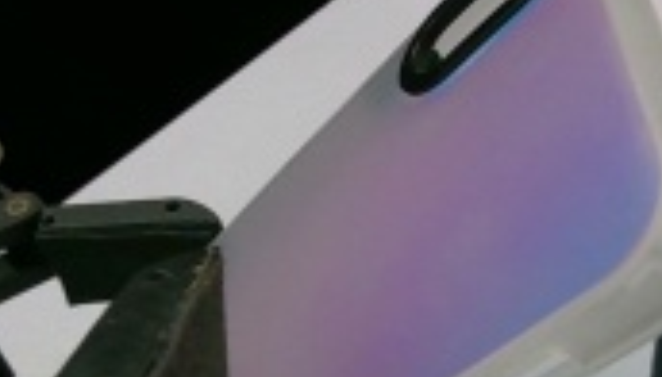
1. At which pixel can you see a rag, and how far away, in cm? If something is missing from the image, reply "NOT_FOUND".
NOT_FOUND
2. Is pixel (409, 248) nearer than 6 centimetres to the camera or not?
No.
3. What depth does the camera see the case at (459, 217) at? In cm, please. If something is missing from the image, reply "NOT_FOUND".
~10.5 centimetres.
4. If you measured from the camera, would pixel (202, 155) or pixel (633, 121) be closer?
Pixel (633, 121).
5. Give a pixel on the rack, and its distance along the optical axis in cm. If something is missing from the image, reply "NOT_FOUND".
NOT_FOUND
